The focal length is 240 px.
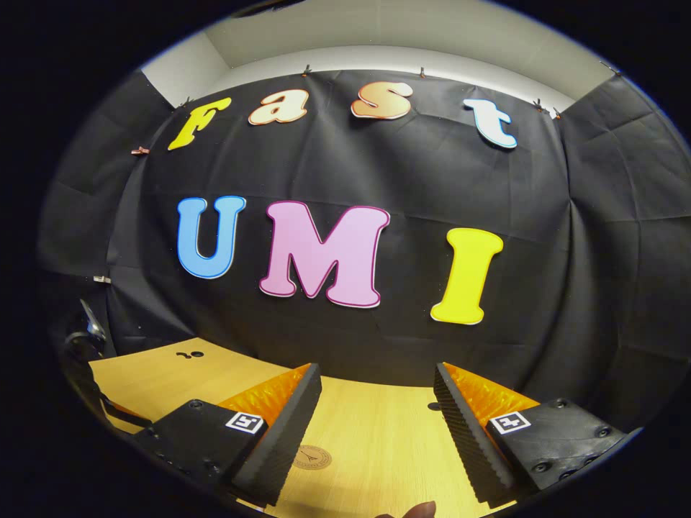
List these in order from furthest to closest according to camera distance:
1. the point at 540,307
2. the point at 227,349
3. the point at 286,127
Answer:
the point at 227,349 > the point at 286,127 > the point at 540,307

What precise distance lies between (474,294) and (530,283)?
0.21 metres

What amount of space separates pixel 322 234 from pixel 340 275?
5.75 inches

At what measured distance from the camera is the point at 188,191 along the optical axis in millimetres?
712

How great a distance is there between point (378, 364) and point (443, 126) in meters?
0.92

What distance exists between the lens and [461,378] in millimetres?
102

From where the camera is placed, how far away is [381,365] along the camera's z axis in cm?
65.5

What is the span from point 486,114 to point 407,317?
92.6 centimetres

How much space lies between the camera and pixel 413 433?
373 mm

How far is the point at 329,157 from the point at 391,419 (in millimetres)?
858

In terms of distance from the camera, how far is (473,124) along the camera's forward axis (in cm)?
60.2

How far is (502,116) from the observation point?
59.8 centimetres

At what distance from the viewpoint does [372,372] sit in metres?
0.66

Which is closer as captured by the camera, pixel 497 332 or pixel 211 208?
pixel 497 332

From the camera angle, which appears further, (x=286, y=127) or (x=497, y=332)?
(x=286, y=127)

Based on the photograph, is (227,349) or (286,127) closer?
(286,127)

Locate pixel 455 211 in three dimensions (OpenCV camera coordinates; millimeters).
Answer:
(317, -159, 604)

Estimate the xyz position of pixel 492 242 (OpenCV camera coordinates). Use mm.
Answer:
(428, -58, 576)

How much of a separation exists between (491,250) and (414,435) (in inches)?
23.80

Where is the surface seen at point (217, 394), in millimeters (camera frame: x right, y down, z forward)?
(-378, 424, 471)

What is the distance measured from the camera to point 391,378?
0.65 meters

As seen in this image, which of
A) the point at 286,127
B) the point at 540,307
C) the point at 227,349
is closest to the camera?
the point at 540,307

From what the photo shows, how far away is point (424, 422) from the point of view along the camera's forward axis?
0.41 meters
